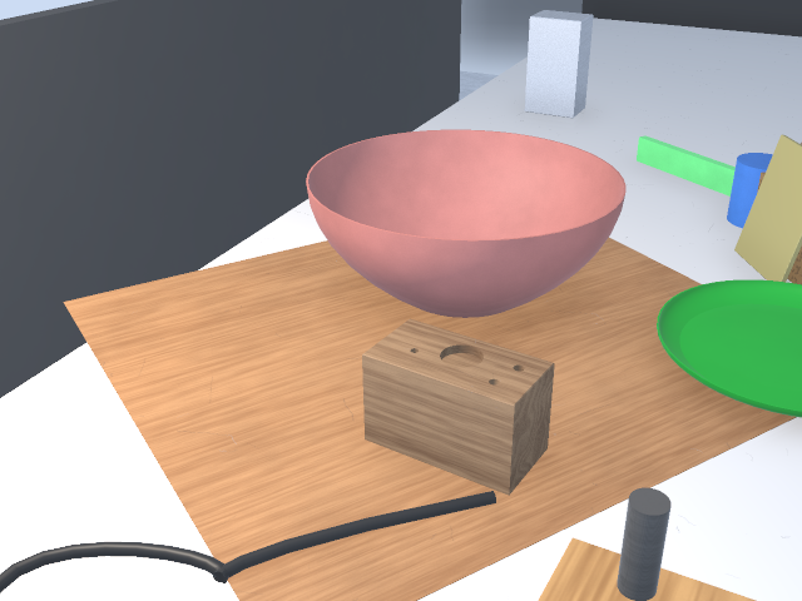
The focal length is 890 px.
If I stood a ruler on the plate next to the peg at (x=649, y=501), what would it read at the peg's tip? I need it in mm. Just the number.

43

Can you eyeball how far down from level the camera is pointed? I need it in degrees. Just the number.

28

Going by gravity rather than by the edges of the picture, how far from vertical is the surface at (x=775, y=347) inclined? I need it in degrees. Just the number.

90

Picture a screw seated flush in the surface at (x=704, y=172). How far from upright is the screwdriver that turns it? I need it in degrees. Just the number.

90

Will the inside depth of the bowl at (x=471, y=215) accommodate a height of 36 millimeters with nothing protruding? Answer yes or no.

yes

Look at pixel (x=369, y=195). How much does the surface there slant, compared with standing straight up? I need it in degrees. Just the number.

33

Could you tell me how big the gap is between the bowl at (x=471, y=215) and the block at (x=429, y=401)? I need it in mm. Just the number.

46

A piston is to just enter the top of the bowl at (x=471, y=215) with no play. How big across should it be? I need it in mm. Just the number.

213

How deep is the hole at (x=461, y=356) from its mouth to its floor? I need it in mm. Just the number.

5

